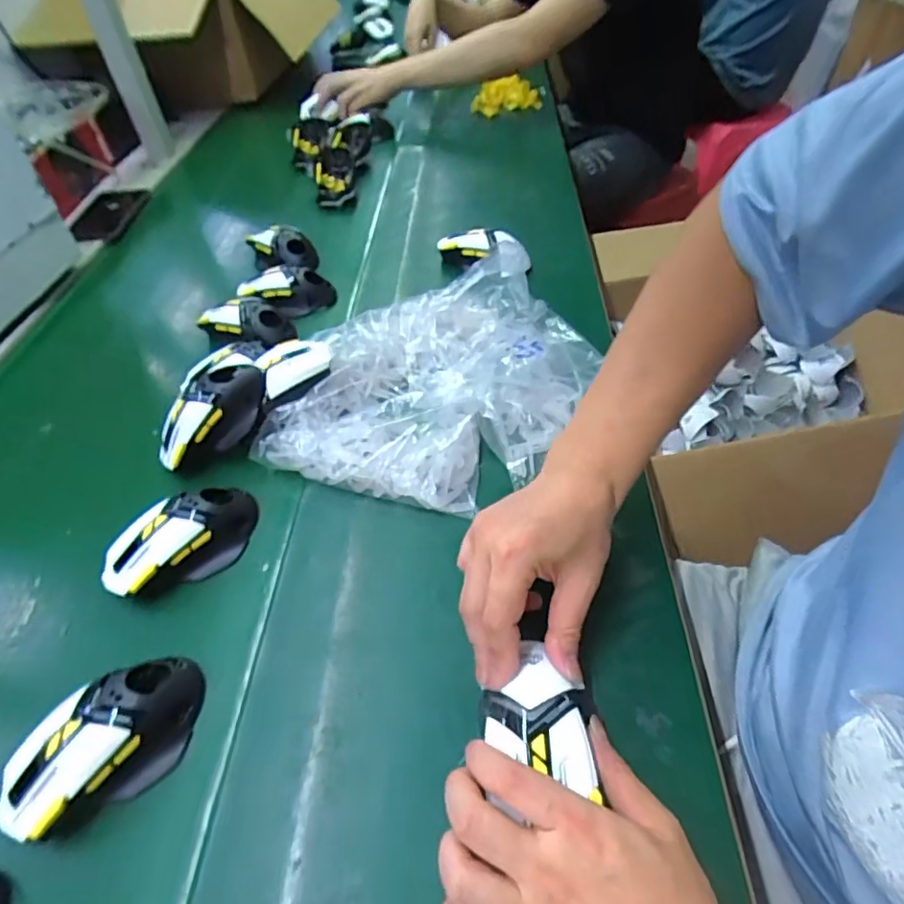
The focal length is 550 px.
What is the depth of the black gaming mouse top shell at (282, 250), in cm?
75.2
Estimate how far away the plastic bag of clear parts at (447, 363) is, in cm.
51.4
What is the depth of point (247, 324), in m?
0.620
